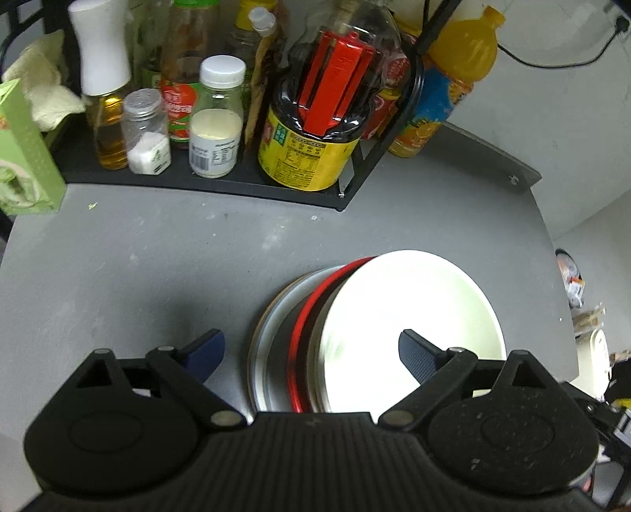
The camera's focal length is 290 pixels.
Which is at less depth: the red-rimmed bowl @ (304,335) or the grey table @ (158,256)?
The red-rimmed bowl.
What's the depth of point (320,111) in this frame? Roughly is fine. Say it as you would aloud.
Two hundred twenty-two millimetres.
Is the glossy white round plate @ (410,315) in excess of 90 millimetres from the lens?
Yes.
Estimate depth: point (222,277). Roughly is fine. Say it as you would aloud.
Two hundred seventy-eight millimetres.
Give me the range from the camera to point (133,225). Roughly is fine. Say it as you would aloud.
Two hundred sixty-six millimetres.
Find the depth of point (79,238). Roughly is fine. Say it as you would aloud.
Two hundred thirty-nine millimetres.
Am I right that point (241,387) is closer to the camera than point (251,246), or not?
Yes.
I need to know if point (497,253) is closer than 230 millimetres to the camera.
No.
